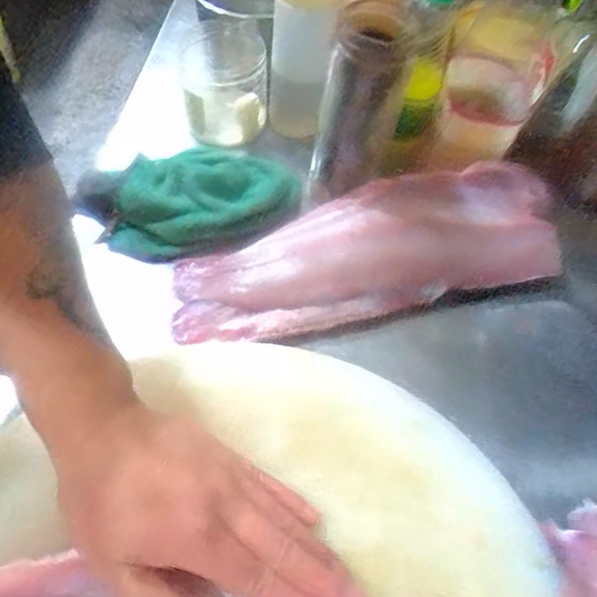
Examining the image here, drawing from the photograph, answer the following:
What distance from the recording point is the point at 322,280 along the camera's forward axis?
0.459 meters

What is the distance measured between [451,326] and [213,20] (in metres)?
0.376

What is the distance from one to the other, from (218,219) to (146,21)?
6.834ft

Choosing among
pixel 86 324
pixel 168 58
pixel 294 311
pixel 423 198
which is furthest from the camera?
pixel 168 58

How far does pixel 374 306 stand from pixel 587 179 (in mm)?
257

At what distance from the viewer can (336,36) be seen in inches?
15.74

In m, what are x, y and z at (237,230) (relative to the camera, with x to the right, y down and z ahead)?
(-0.052, -0.058, 0.486)

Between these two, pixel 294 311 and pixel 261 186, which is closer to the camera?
pixel 294 311

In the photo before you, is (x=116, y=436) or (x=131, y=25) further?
(x=131, y=25)

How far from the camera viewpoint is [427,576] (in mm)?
345

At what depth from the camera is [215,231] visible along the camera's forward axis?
19.05 inches

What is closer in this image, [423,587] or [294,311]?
[423,587]

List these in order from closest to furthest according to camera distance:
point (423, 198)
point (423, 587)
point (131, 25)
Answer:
point (423, 587) < point (423, 198) < point (131, 25)

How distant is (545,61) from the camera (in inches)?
18.85

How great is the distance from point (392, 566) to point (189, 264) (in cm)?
28.1

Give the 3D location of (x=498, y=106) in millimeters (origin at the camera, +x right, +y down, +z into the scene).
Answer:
(190, -183, 542)

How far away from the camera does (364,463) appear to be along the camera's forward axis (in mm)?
376

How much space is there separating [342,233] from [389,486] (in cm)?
20.6

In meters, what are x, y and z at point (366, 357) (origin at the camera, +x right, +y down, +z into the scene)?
(0.055, 0.048, 0.463)

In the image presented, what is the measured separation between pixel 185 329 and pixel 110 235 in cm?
11.7

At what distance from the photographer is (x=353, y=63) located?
1.379 ft

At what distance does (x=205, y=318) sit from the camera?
0.457 meters

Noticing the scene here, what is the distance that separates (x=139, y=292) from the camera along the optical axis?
0.505 meters
